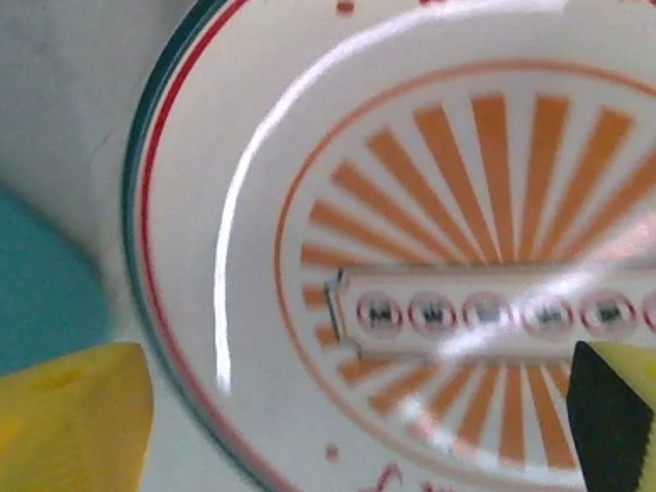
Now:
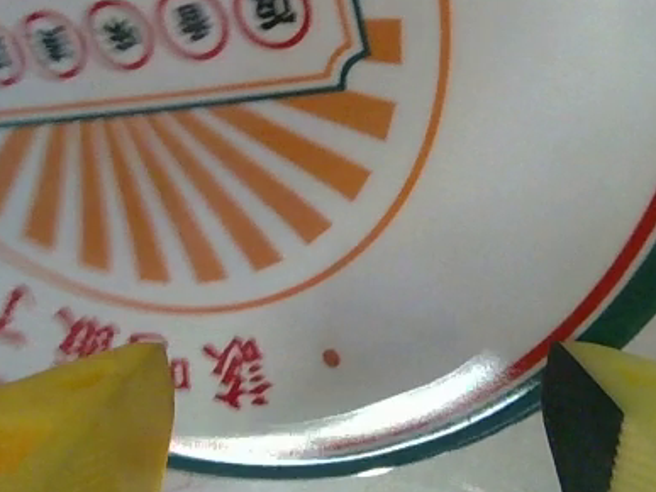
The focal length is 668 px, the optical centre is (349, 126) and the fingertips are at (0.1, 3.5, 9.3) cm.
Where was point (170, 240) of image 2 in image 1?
[535, 441]
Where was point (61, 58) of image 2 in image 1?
[488, 323]
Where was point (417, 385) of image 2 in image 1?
out of view
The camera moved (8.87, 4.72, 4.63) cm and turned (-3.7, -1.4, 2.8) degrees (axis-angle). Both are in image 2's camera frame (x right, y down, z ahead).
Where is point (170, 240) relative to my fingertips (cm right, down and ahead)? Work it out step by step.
Match in image 1: (535, 441)
Lens distortion: small
With the camera's turn undone = (535, 441) rotated by (3.7, 1.4, -2.8) degrees = (561, 382)
Parallax in x = 561 - 170 = 391 px
Pixels from centre = 561 - 349 = 212 px
Depth = (focal length · move right - pixels from centre · move ahead) / parallax = (668 · 8.87 - 212 · 4.63) / 391 = (5925.16 - 981.56) / 391 = 4943.6 / 391 = 12.6 cm
Right of the camera = (x - centre x) · depth / focal length = (170 - 349) · 12.6 / 668 = -3.4 cm
Down from the camera = (y - centre y) · depth / focal length = (240 - 126) · 12.6 / 668 = 2.2 cm
Offset = (right, down, depth) - fingertips = (-3.4, 2.2, 12.6) - (0.1, 3.5, 9.3) = (-3.5, -1.3, 3.3) cm
Is that point where the fingertips would close? no
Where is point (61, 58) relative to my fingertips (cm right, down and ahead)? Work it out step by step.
Match in image 1: (488, 323)
Lens distortion: small
With the camera's turn undone = (488, 323) rotated by (3.7, 1.4, -2.8) degrees = (511, 271)
Parallax in x = 511 - 61 = 450 px
Pixels from centre = 511 - 349 = 162 px
Depth = (focal length · move right - pixels from centre · move ahead) / parallax = (668 · 8.87 - 162 · 4.63) / 450 = (5925.16 - 750.06) / 450 = 5175.1 / 450 = 11.5 cm
Right of the camera = (x - centre x) · depth / focal length = (61 - 349) · 11.5 / 668 = -5.0 cm
Down from the camera = (y - centre y) · depth / focal length = (58 - 126) · 11.5 / 668 = -1.2 cm
Offset = (right, down, depth) - fingertips = (-5.0, -1.2, 11.5) - (0.1, 3.5, 9.3) = (-5.1, -4.7, 2.2) cm
Is that point where the fingertips would close? no
